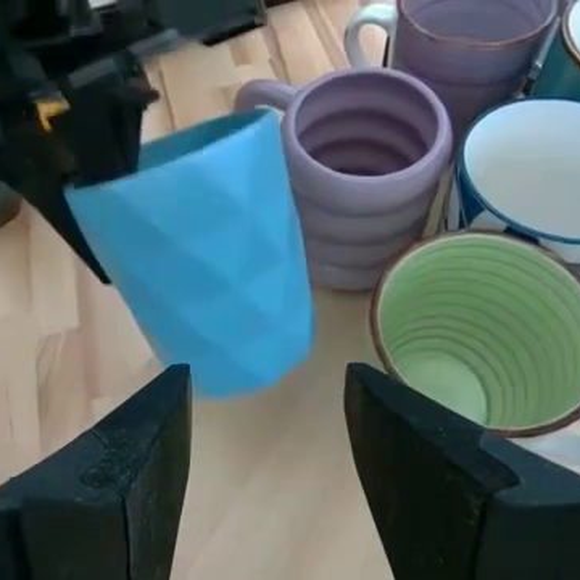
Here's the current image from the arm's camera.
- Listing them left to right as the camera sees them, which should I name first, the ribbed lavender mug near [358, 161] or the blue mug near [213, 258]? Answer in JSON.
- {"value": "the blue mug"}
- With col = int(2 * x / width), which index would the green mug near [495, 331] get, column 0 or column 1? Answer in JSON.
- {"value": "column 1"}
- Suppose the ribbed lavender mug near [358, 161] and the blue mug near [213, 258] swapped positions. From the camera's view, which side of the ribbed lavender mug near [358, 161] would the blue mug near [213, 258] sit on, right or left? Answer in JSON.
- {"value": "right"}
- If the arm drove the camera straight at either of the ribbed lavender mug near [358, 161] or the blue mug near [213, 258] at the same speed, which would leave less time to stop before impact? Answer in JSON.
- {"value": "the blue mug"}
